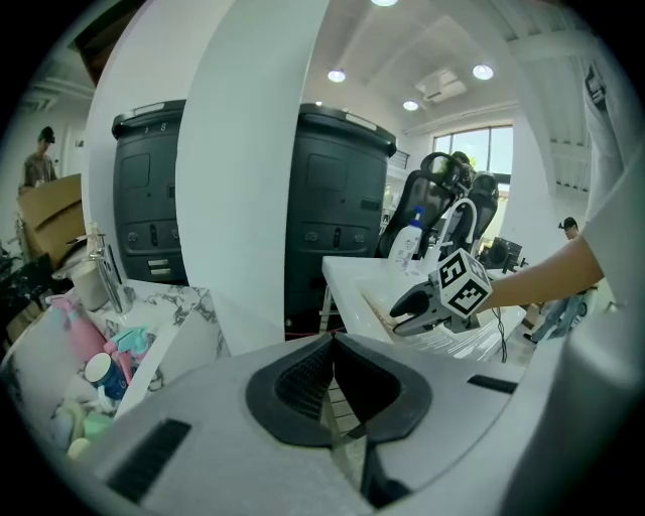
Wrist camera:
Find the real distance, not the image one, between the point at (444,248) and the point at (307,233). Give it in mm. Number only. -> 1108
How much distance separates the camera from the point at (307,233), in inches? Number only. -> 23
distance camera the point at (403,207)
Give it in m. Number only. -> 0.83
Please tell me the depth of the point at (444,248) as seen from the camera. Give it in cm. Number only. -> 103
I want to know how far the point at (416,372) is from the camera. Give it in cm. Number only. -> 5
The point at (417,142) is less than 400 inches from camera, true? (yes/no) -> Yes.
